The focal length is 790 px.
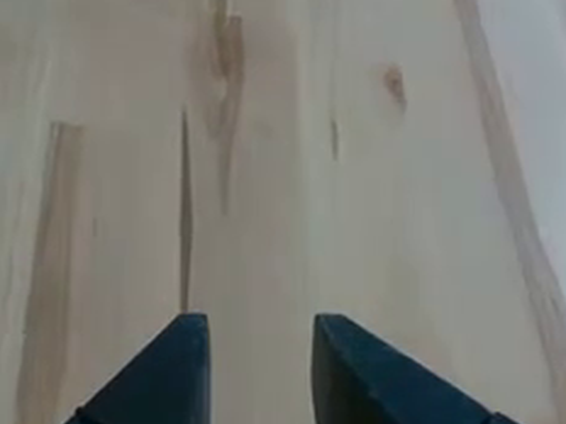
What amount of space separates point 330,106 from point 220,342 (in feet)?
0.349

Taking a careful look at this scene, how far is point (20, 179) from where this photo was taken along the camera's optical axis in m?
0.235

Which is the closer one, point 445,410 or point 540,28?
point 445,410

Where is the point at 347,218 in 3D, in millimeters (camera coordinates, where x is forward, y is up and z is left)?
(269, -2, -21)

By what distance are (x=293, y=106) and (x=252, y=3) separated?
0.166ft

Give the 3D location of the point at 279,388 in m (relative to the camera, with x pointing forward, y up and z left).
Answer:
(0.227, -0.050, 0.002)

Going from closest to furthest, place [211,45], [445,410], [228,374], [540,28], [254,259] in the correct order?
1. [445,410]
2. [228,374]
3. [254,259]
4. [211,45]
5. [540,28]

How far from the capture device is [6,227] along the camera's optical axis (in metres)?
0.225

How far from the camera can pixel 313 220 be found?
0.264 metres

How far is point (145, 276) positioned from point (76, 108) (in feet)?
0.210

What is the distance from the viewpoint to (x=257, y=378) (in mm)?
227

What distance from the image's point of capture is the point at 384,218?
27.5 centimetres

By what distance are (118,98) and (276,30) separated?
0.075m

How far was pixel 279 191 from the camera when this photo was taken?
0.266 m

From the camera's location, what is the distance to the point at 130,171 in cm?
25.0

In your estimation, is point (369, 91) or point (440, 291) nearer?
point (440, 291)

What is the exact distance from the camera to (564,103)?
1.112ft

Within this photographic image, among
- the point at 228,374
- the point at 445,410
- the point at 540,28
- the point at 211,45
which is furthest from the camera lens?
the point at 540,28

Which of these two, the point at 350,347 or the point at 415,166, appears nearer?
the point at 350,347

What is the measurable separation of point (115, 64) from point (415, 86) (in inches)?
4.60

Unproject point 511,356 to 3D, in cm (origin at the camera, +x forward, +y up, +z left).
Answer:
(26.0, -4.6, -7.1)

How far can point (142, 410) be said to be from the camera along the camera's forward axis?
0.075 m
